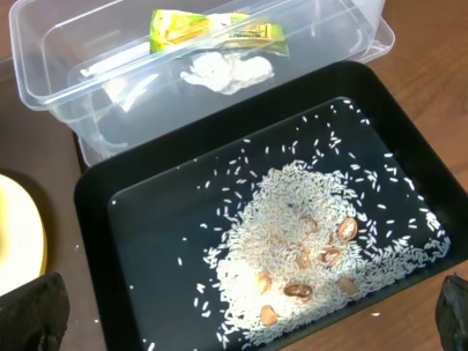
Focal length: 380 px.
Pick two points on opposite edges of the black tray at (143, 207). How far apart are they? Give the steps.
True span ~ 27.1 cm
Edge pixels: (97, 296), (432, 151)
Apparent span = sqrt((432 - 97)**2 + (296 - 151)**2) = 365 px
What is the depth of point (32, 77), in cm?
28.1
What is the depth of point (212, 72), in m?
0.339
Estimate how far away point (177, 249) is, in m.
0.307
